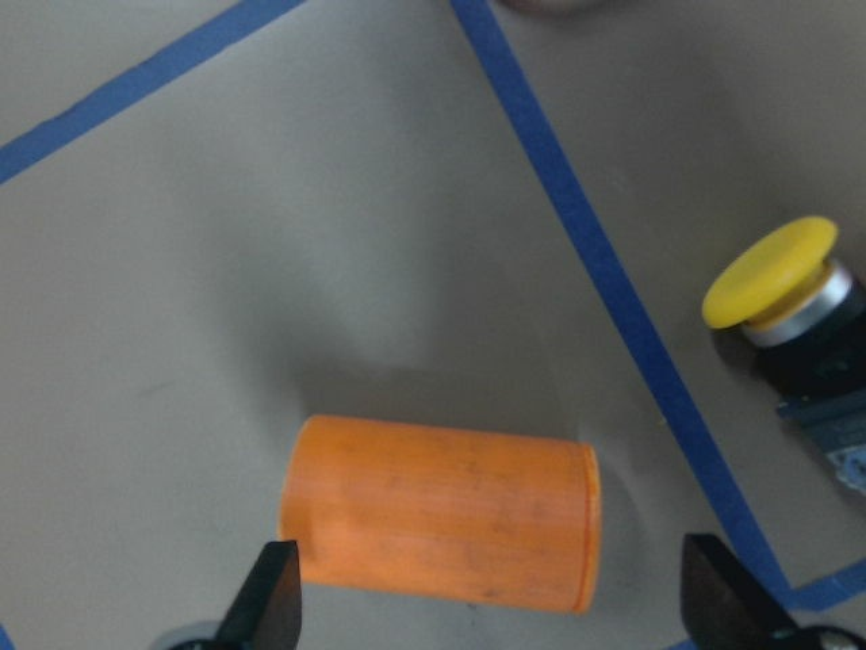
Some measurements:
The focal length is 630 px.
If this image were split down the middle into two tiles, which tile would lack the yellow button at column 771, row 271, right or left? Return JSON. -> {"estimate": "left"}
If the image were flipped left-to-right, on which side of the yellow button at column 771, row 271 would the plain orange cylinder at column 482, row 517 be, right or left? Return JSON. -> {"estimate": "right"}
